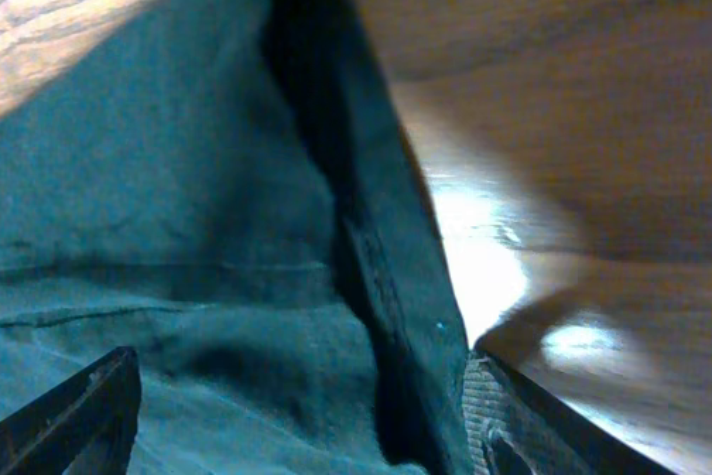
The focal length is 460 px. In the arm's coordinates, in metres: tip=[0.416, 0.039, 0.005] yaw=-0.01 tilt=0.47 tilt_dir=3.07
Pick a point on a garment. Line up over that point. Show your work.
Garment: pixel (180, 215)
Where the gripper would land: (331, 344)
Offset right in the image ~ -0.044 m
Offset up in the image ~ 0.024 m
Image right, in the arm's axes = (cos(yaw), sin(yaw)) = (cos(-0.01), sin(-0.01)) = (1.000, -0.010)
Image up, in the arm's axes = (-sin(yaw), cos(yaw)) = (0.010, 1.000)
Move = offset right * image right + offset up * image up = -0.044 * (1.000, -0.010) + 0.024 * (0.010, 1.000) = (-0.044, 0.024) m
Target = tip + move = (0.416, 0.039) + (-0.044, 0.024) = (0.372, 0.063) m
Length of the move = sqrt((-0.044)**2 + 0.024**2) = 0.050 m
Lined up before the move (within 0.02 m)? 0.050 >= 0.02, so no
